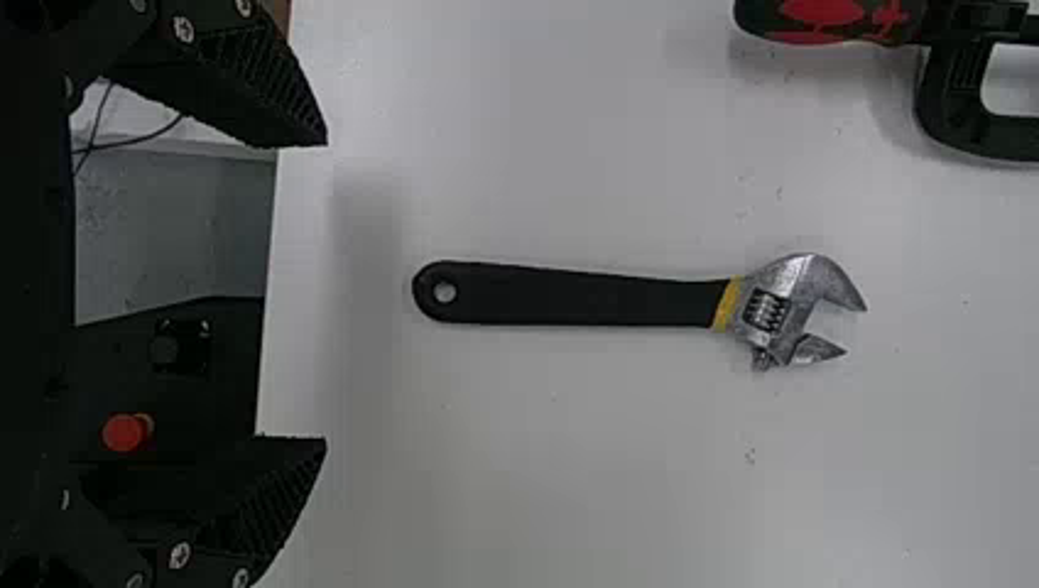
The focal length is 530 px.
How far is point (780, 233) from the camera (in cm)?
24.1
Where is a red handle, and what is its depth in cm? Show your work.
Location: (780, 28)
Endpoints: (738, 23), (920, 23)
Size in the image = 920 - 738 = 182 px
Actual size ≈ 7.4 cm
Depth = focal length · actual size / size in the image = 530 · 7.4 / 182 = 21.5 cm
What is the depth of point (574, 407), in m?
0.230
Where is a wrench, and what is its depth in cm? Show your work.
Location: (755, 305)
Endpoints: (445, 321), (866, 310)
Size in the image = √((866 - 445)² + (321 - 310)²) = 421 px
Actual size ≈ 18.5 cm
Depth = focal length · actual size / size in the image = 530 · 18.5 / 421 = 23.3 cm
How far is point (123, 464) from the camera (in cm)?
58.1
